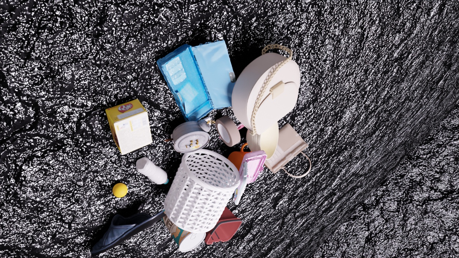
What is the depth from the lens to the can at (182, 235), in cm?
112.5
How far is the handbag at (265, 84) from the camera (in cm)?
91.7
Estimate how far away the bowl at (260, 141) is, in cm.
112.3
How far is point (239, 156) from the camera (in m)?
1.14
